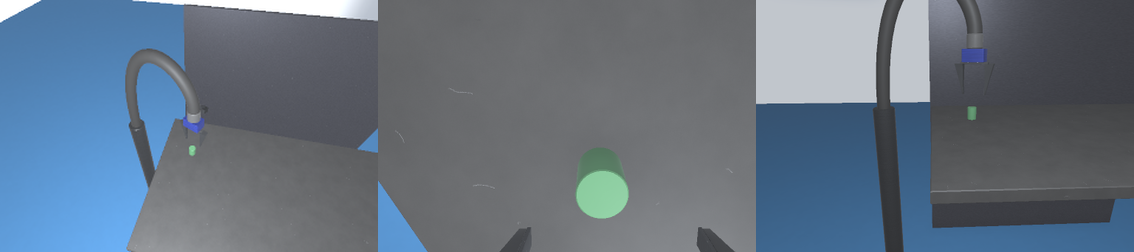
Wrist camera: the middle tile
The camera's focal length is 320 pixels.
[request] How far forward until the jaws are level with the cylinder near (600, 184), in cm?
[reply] 4.8 centimeters more.
